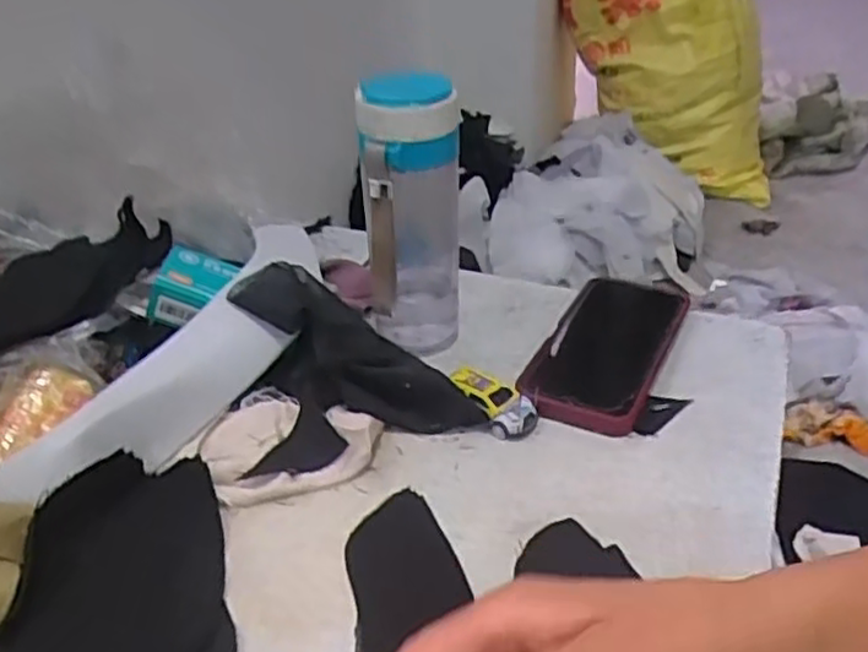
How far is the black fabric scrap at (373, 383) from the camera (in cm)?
53.4
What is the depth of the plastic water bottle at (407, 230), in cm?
54.5
